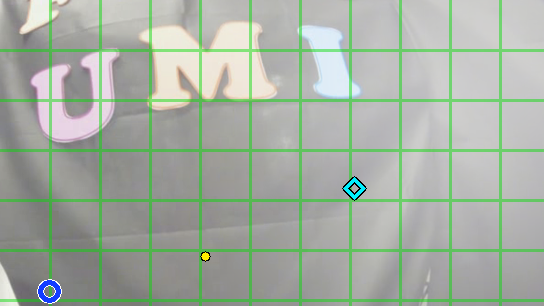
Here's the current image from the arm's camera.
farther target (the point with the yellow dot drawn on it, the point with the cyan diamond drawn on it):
point with the cyan diamond drawn on it
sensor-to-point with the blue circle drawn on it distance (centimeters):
56
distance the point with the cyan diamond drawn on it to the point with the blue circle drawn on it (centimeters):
93
